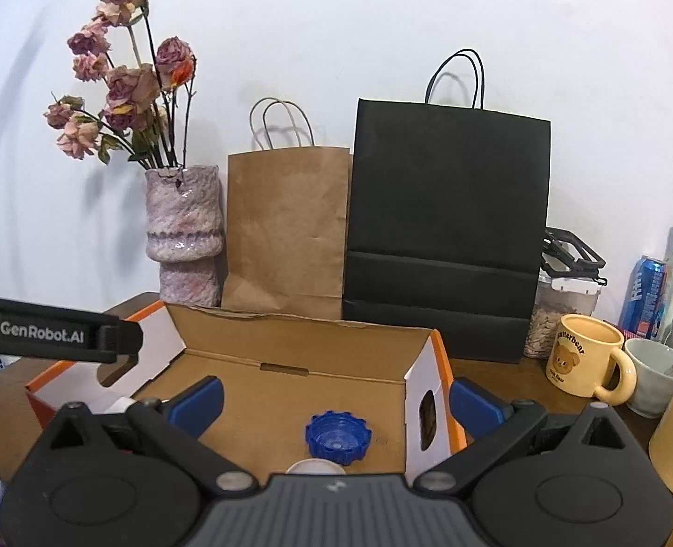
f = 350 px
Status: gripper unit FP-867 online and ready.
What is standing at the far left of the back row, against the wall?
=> A vase of dried flowers
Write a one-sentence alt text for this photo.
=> A gripper reaches toward an open cardboard box on a wooden table, with paper bags, flowers and mugs around it.
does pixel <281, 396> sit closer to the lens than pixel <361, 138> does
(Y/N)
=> Y
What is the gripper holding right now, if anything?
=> Nothing
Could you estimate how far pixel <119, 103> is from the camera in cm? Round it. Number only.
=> 35
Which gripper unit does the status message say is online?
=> FP-867
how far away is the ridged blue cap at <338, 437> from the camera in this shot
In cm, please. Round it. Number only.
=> 26
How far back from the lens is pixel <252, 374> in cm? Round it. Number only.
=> 38
